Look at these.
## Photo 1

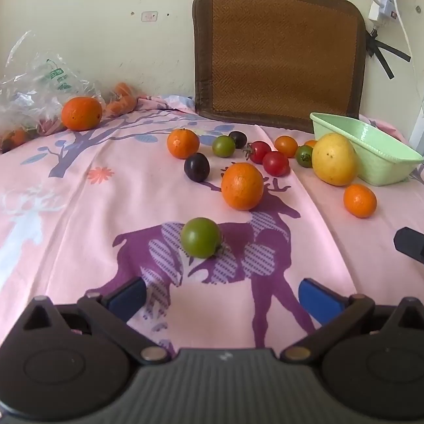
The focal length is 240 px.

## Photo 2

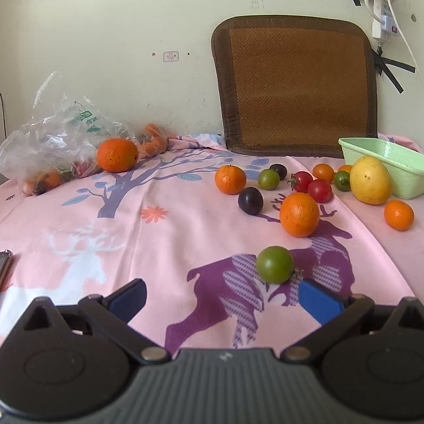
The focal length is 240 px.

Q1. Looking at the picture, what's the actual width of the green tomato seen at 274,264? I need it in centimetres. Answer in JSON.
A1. {"estimate_cm": 2.8}

